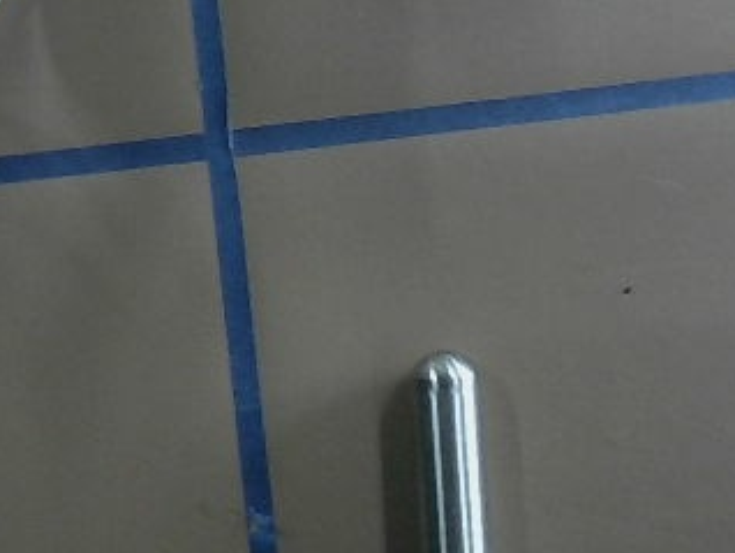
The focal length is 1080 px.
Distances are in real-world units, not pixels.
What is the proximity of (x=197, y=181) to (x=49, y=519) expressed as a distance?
0.422 ft

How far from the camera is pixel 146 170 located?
38.0 cm

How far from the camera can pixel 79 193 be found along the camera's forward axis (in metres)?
0.382

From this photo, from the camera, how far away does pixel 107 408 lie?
0.382 meters

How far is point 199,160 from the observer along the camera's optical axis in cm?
37.9

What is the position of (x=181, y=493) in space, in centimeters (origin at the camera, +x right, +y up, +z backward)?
(-6.4, -7.6, -38.0)

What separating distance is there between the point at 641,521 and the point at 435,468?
0.076 meters

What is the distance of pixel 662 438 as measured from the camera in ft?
1.206

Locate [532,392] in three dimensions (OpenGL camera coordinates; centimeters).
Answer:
(5.7, -4.0, -37.1)

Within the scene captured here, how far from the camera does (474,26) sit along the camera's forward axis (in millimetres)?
371

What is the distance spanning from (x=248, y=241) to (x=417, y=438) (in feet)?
0.295

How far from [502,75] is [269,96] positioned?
82 mm

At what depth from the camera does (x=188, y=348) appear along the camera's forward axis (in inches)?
14.94

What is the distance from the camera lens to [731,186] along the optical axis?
0.365 m

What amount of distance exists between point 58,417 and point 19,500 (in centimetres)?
3.2

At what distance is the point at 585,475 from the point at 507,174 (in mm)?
108

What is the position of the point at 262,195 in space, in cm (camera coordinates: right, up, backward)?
(-3.6, 2.8, -37.7)

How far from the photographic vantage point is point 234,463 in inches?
14.91
